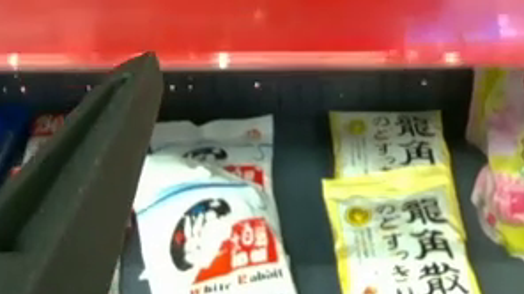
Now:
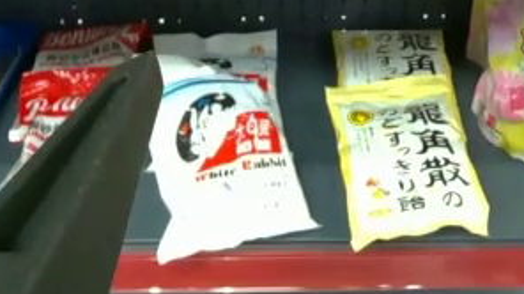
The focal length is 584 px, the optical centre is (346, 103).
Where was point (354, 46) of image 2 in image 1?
[352, 131]
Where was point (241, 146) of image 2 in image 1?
[236, 258]
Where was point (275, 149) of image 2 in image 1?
[271, 259]
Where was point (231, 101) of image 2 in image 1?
[226, 208]
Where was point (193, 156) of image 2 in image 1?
[188, 265]
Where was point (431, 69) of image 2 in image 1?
[429, 158]
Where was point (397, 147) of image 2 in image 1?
[395, 251]
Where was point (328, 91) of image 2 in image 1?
[325, 183]
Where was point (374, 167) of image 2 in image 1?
[372, 274]
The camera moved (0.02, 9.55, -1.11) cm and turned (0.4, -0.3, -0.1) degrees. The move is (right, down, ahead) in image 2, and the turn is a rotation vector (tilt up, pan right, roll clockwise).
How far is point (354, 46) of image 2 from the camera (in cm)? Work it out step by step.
In image 1: (352, 131)
Lens distortion: small
With the camera's turn undone = (352, 131) rotated by (-0.4, 0.3, 0.1) degrees = (355, 135)
Disparity in y = 135 - 46 = 89 px
Pixels from centre = 135 - 103 = 32 px
Depth = (focal length * move down - pixels from centre * move ahead) / disparity = (584 * 9.55 - 32 * (-1.11)) / 89 = (5577.2 - (-35.52)) / 89 = 5612.72 / 89 = 63.1 cm
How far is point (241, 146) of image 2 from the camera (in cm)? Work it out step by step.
In image 1: (236, 258)
Lens distortion: small
With the camera's turn undone = (236, 258) rotated by (-0.4, 0.3, 0.1) degrees = (239, 262)
Disparity in y = 262 - 146 = 116 px
Pixels from centre = 262 - 103 = 159 px
Depth = (focal length * move down - pixels from centre * move ahead) / disparity = (584 * 9.55 - 159 * (-1.11)) / 116 = (5577.2 - (-176.49)) / 116 = 5753.69 / 116 = 49.6 cm
